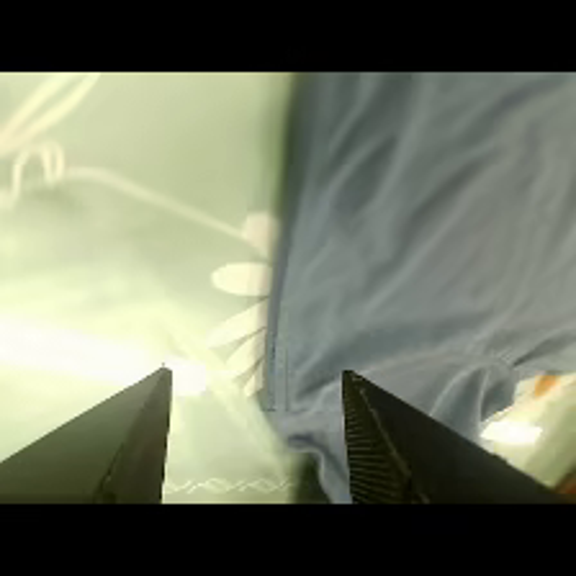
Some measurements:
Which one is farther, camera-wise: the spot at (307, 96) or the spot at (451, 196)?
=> The spot at (451, 196) is the farther one.
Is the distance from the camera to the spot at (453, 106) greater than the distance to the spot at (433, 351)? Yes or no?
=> No
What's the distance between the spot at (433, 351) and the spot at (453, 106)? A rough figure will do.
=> Somewhere around 6 inches.
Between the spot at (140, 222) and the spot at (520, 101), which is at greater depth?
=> The spot at (520, 101) is farther.
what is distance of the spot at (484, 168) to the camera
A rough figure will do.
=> Around 11 inches.
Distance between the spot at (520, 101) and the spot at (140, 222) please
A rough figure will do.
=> I get 7 inches.
